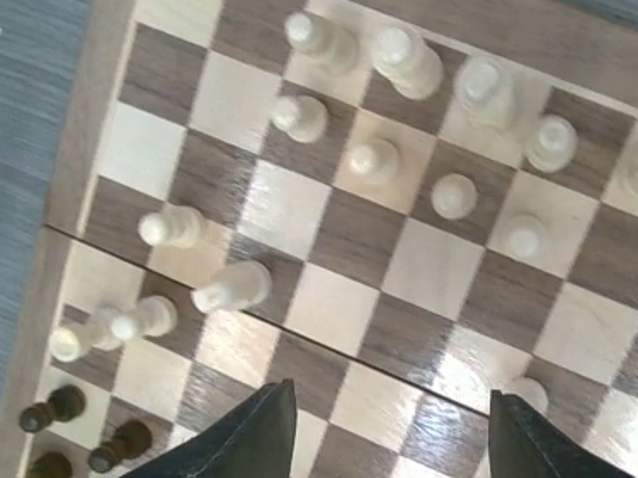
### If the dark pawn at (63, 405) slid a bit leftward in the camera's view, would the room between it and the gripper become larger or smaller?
larger

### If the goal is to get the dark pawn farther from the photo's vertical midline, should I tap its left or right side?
right

